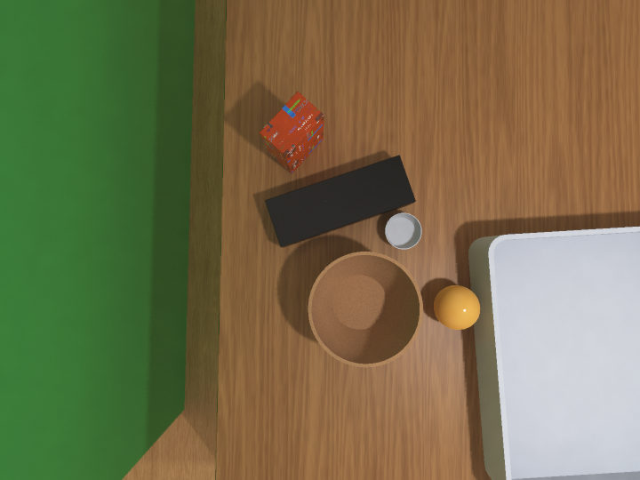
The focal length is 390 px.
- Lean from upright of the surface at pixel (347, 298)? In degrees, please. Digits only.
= 90
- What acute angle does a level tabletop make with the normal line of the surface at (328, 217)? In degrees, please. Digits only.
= 90
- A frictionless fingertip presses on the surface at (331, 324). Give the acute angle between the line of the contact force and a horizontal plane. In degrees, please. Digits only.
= 30
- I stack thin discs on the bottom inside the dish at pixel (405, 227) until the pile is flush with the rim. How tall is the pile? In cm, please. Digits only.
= 1.8
